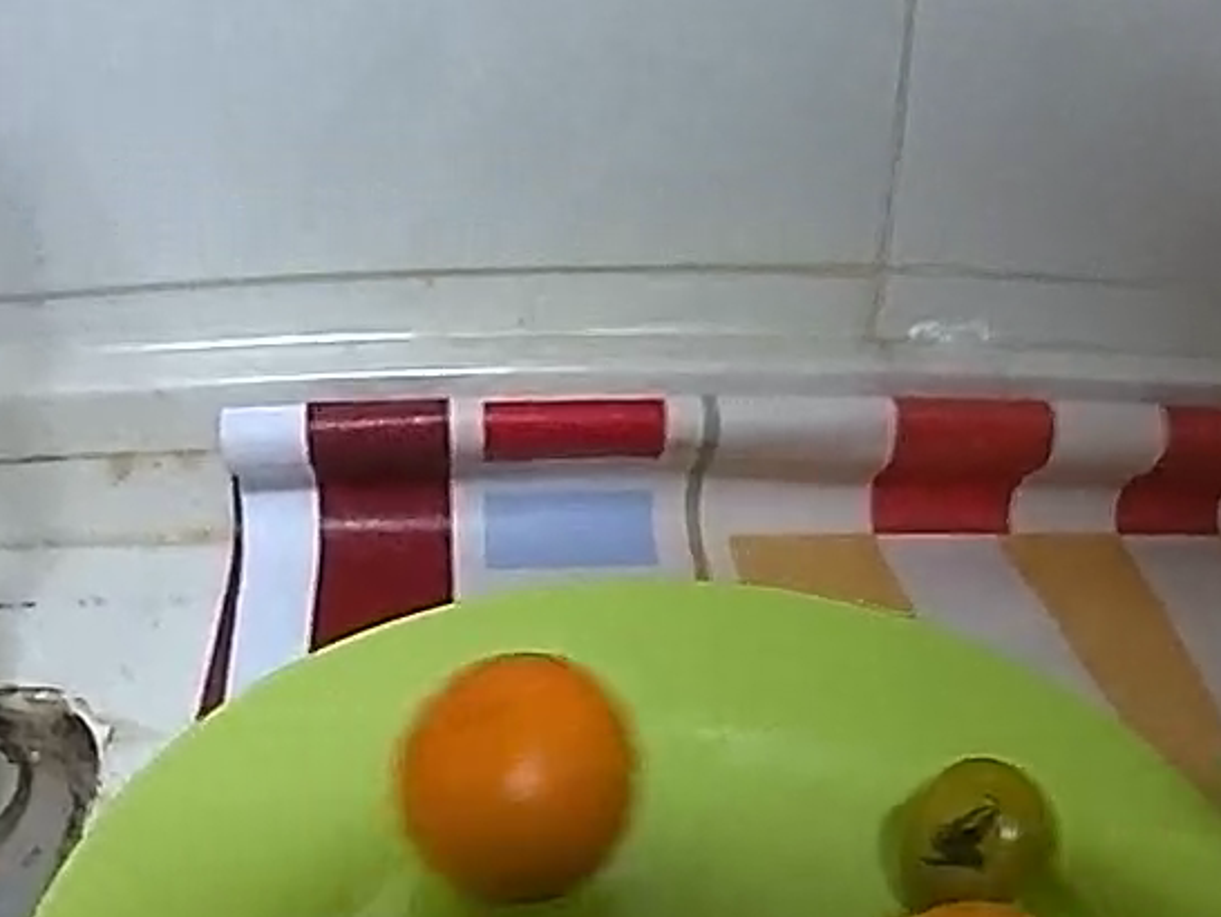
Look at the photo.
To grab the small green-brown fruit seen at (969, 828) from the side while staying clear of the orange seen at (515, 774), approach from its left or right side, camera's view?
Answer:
right
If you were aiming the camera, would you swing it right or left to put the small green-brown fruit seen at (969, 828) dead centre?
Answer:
right
